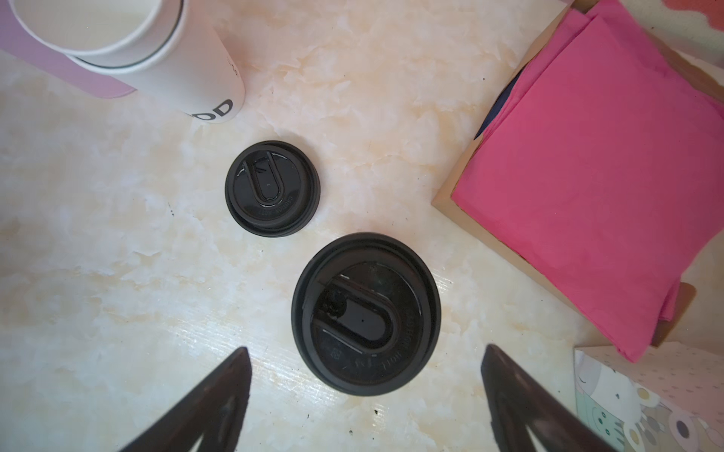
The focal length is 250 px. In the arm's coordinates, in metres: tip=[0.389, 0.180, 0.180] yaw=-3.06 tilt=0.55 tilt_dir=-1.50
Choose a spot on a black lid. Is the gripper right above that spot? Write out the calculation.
Black lid: pixel (365, 303)
Spot straight below the gripper: (362, 321)
Error right in the picture: about 0.002 m
Error up in the picture: about 0.009 m
Picture right, in the arm's axes = (cos(yaw), sin(yaw)) = (cos(-3.06), sin(-3.06)) = (-0.997, -0.082)
Picture up, in the arm's axes = (-sin(yaw), cos(yaw)) = (0.082, -0.997)
Move = error right * picture right + error up * picture up = 0.002 * (-0.997, -0.082) + 0.009 * (0.082, -0.997) = (-0.001, -0.009) m
Goal = tip + move = (0.389, 0.180) + (-0.001, -0.009) = (0.388, 0.171) m
Length of the move = sqrt((-0.001)^2 + (-0.009)^2) = 0.009 m
Lined up (within 0.02 m)? 0.009 < 0.02, so yes
